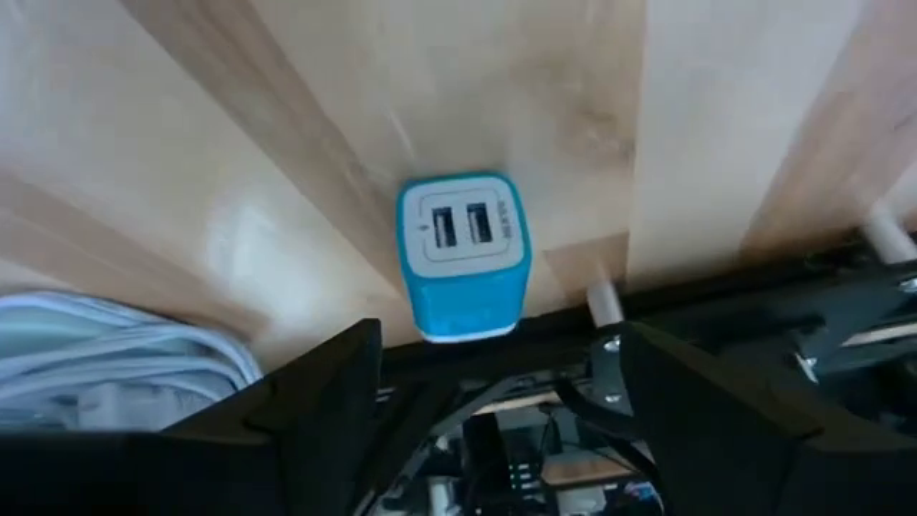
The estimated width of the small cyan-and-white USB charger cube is 3 cm.
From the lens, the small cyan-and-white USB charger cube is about 12 cm away.
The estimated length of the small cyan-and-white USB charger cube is 5 cm.
